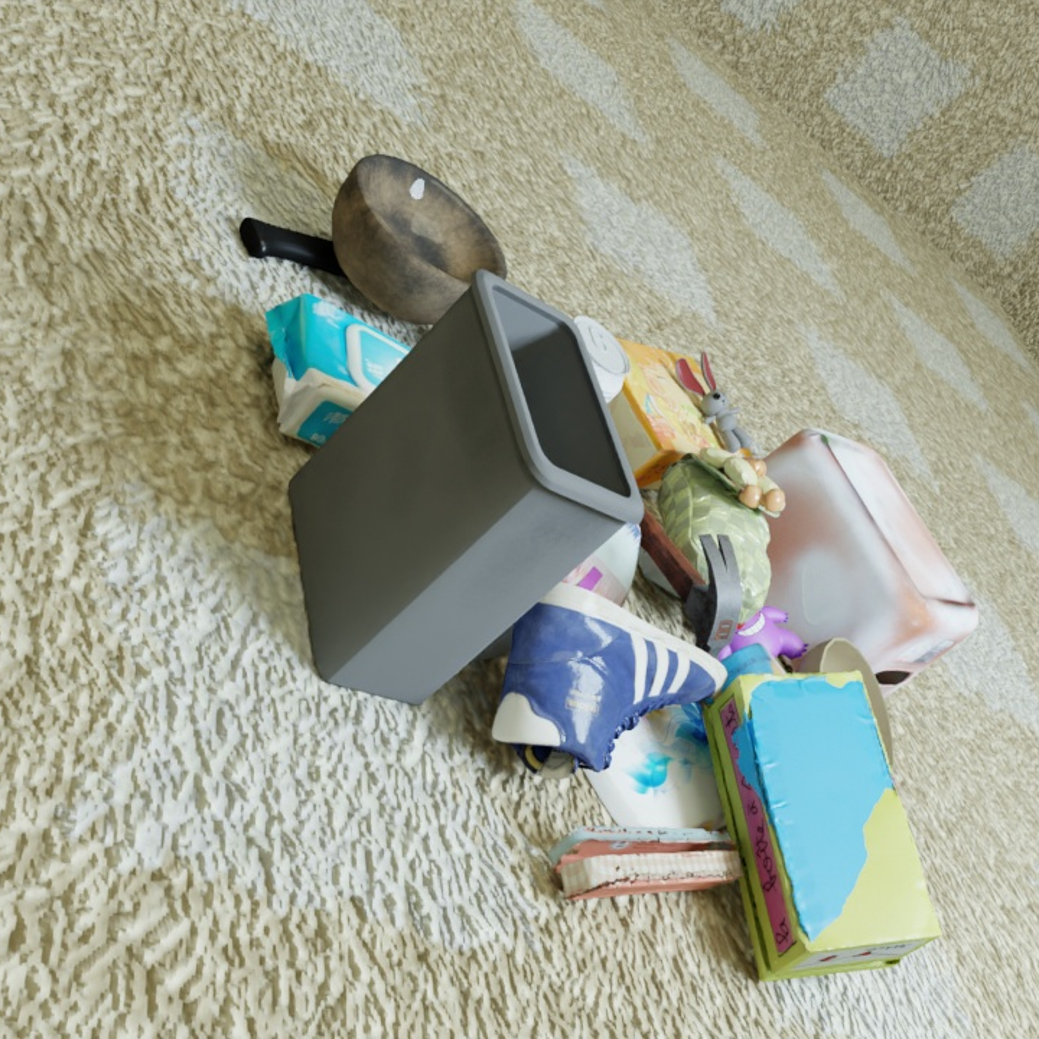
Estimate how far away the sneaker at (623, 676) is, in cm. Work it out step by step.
Edge pixels: (535, 605), (710, 696)
Real size parallel to the image plane ≈ 14.2 cm
Size in the image = √((710 - 535)² + (696 - 605)²) = 197 px
Focal length ≈ 1320 px
Distance = focal length × real size / size in the image = 1320 × 14.2 / 197 = 95.1 cm
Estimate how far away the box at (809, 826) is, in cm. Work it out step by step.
Edge pixels: (785, 673), (850, 971)
Real size parallel to the image plane ≈ 23.4 cm
Size in the image = √((850 - 785)² + (971 - 673)²) = 305 px
Distance = focal length × real size / size in the image = 1320 × 23.4 / 305 = 101.3 cm
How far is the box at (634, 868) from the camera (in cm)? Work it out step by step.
Edge pixels: (551, 866), (736, 851)
Real size parallel to the image plane ≈ 13.1 cm
Size in the image = √((736 - 551)² + (866 - 851)²) = 186 px
Distance = focal length × real size / size in the image = 1320 × 13.1 / 186 = 93.0 cm
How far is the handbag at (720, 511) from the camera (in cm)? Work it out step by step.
Edge pixels: (665, 472), (767, 598)
Real size parallel to the image plane ≈ 14.9 cm
Size in the image = √((767 - 665)² + (598 - 472)²) = 162 px
Distance = focal length × real size / size in the image = 1320 × 14.9 / 162 = 121.4 cm
